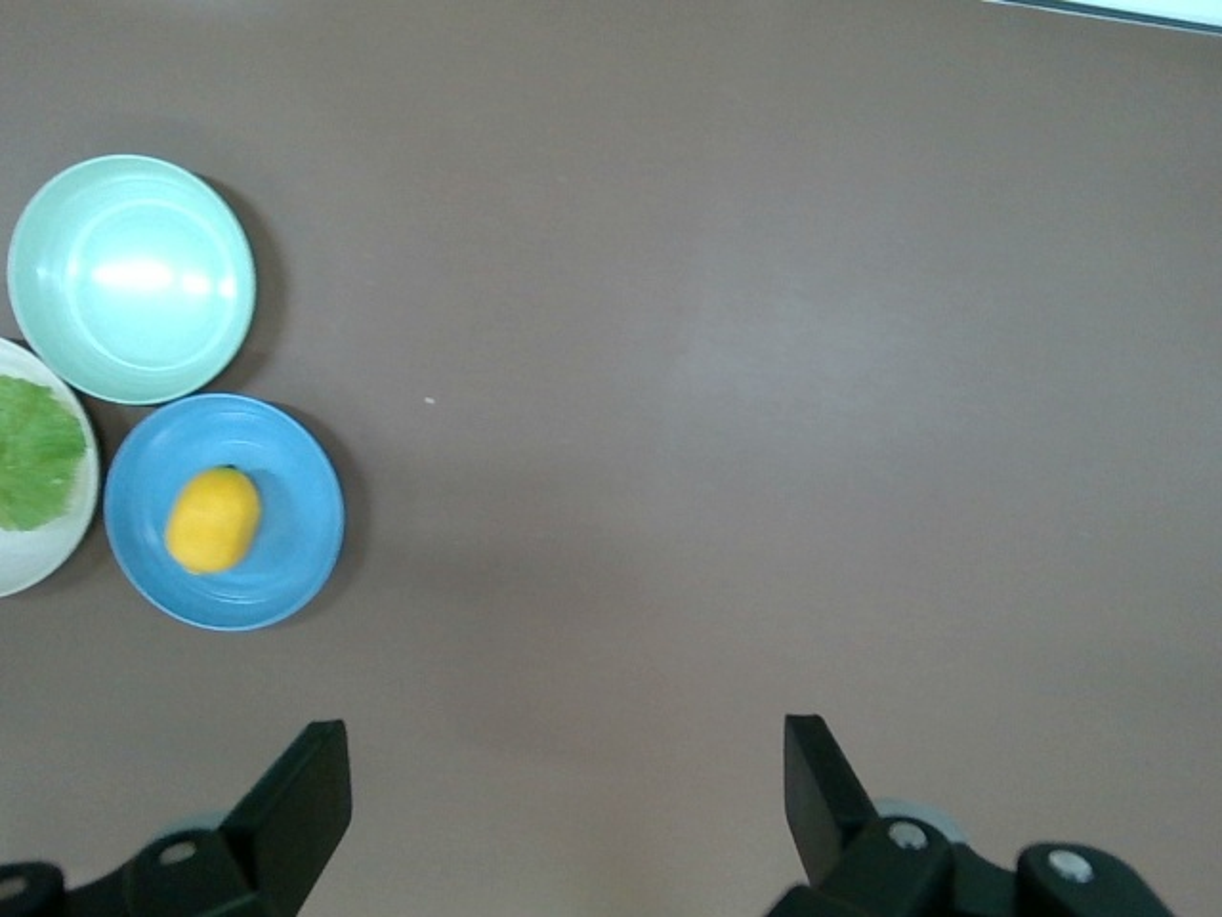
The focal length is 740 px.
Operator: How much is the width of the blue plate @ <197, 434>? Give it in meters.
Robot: My estimate is 0.198 meters.
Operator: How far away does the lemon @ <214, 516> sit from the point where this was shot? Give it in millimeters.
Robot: The lemon @ <214, 516> sits about 566 millimeters away.
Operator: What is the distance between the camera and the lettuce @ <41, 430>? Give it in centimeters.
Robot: The lettuce @ <41, 430> sits about 60.3 centimeters away.
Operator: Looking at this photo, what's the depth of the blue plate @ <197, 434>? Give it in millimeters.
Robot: Roughly 609 millimeters from the viewpoint.
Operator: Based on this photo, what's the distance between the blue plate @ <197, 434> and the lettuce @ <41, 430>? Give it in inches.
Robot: 5.0 inches or so.
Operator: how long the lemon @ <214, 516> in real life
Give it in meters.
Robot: Estimated 0.085 meters.
